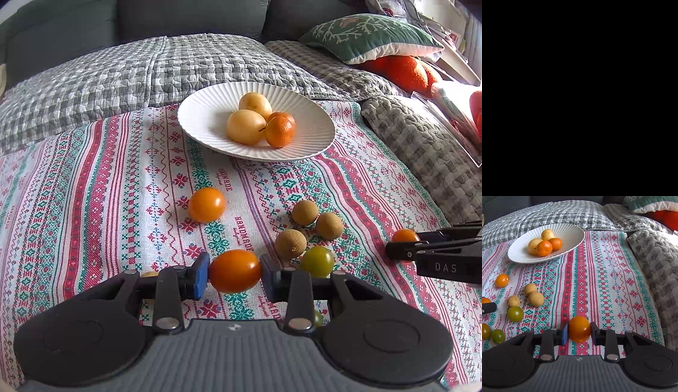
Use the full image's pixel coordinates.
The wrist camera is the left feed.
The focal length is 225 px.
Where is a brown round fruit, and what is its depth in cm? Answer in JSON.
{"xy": [291, 243], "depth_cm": 17.8}
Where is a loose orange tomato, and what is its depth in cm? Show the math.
Position in the image: (206, 204)
Edge pixels: (187, 205), (226, 205)
Span in the image = 226 - 187 = 39 px
Real span ≈ 3.6 cm
Depth = focal length * real span / span in the image = 225 * 3.6 / 39 = 20.8 cm
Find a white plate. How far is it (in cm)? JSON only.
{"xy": [198, 120], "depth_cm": 27.3}
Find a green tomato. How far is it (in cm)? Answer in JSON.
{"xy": [317, 260], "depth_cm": 16.8}
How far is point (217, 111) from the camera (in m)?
0.305
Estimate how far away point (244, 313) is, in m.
0.162
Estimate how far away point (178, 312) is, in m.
0.067
